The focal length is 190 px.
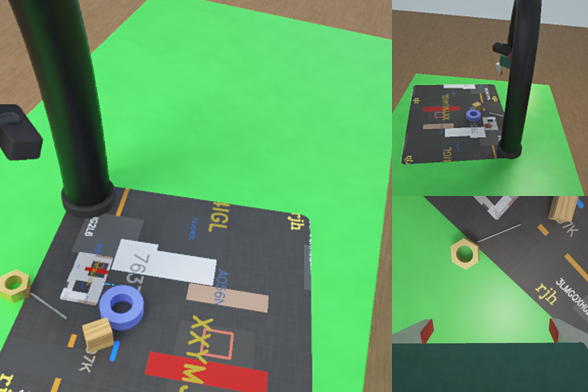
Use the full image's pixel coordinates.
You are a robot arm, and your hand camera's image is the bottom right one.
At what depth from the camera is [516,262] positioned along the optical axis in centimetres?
29.1

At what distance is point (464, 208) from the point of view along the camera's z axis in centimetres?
27.0

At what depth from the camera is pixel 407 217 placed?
280mm

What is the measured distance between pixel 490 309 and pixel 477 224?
5.47 inches

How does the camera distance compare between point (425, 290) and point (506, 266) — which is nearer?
point (506, 266)

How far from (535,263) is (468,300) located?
12.6 cm

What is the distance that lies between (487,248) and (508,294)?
83 mm

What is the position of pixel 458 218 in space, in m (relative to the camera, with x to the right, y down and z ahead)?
(-0.046, -0.110, 0.275)

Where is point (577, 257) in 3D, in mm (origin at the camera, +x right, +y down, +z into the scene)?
(136, -57, 283)

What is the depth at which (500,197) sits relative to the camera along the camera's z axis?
0.261 m

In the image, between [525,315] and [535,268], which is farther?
[525,315]

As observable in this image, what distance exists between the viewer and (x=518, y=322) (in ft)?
1.075

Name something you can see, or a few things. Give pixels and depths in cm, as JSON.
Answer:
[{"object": "nut", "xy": [458, 258], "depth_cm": 27.9}, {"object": "block", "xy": [563, 208], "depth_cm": 23.3}]

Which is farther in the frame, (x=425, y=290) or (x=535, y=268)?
(x=425, y=290)

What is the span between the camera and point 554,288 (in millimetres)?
302

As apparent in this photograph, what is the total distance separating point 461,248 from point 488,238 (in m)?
0.045

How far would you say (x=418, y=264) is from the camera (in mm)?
303

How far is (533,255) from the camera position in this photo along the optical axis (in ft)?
0.938
